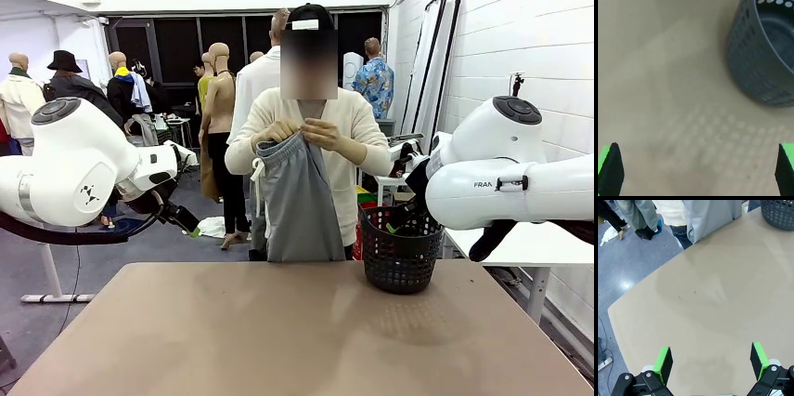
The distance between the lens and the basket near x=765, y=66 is 33.1cm.
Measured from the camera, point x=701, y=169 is 44.2cm away.
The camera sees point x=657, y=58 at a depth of 46.7cm.
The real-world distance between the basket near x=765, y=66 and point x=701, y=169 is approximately 20.6cm.
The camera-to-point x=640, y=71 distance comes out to 45.7cm.
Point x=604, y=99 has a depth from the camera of 43.5cm.
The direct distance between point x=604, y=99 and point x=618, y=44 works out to 9.9cm.
